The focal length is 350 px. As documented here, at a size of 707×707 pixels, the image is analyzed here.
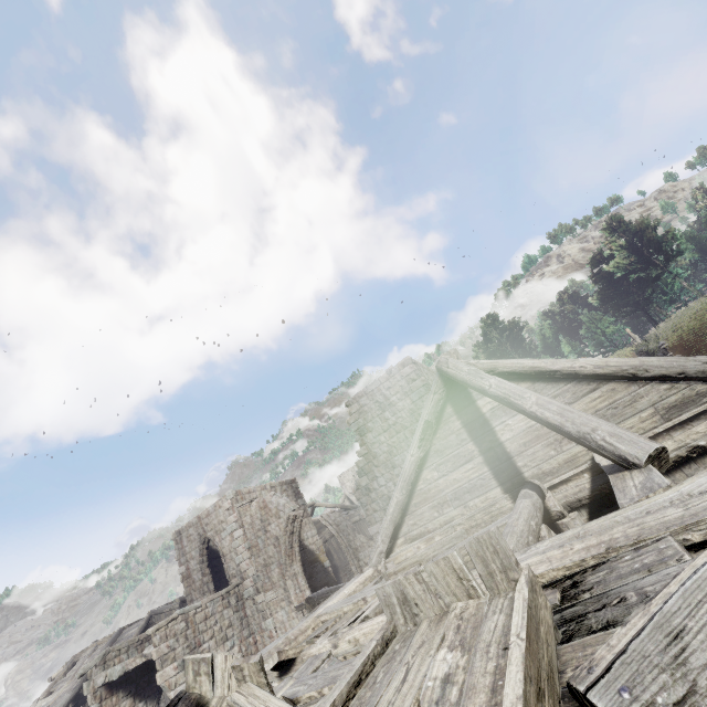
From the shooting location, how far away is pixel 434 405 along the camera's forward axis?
850 cm

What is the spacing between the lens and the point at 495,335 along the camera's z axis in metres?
57.7

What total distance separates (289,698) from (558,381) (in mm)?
6995

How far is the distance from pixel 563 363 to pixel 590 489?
8.23 ft

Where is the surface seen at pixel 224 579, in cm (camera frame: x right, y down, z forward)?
(-841, 1476, 2309)

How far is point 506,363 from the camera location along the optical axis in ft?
25.7

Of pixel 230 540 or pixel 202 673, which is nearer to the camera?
pixel 202 673

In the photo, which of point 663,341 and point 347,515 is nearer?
point 663,341

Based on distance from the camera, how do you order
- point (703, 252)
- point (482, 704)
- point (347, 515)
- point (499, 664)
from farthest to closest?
point (703, 252)
point (347, 515)
point (499, 664)
point (482, 704)

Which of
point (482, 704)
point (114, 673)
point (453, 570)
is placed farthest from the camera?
point (114, 673)

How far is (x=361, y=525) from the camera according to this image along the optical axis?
3180 cm

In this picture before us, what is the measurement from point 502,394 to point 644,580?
468cm

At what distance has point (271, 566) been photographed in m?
18.9

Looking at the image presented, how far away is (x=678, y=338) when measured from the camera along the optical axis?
20219mm

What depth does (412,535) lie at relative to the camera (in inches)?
340

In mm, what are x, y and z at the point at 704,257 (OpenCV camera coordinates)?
(49950, -13609, 50344)

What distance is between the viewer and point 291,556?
1841 centimetres

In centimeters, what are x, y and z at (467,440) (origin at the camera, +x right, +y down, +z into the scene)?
(267, 202, 824)

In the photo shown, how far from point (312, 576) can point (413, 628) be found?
23.0m

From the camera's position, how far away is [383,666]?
1759mm

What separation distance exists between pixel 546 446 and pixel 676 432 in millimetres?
2146

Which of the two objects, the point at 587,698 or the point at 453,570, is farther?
the point at 453,570

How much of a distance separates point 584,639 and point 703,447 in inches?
268
